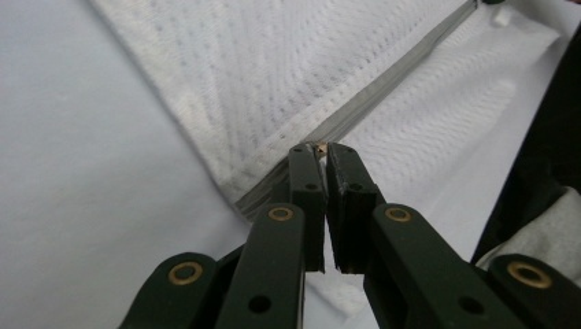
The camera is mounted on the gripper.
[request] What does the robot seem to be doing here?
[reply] Working on a zipper
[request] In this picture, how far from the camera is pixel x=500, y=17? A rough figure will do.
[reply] Approx. 239 mm.
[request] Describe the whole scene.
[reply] A dark gripper with brass-coloured rings at its joints reaches in from the bottom of the view. Its tips are close together over white textured fabric with a grey strip running diagonally across it. A plain white surface fills the left side, and there is a dark area with some grey cloth at the right.
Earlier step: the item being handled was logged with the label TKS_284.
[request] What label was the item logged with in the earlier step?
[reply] TKS_284
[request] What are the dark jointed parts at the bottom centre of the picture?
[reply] The gripper's fingers
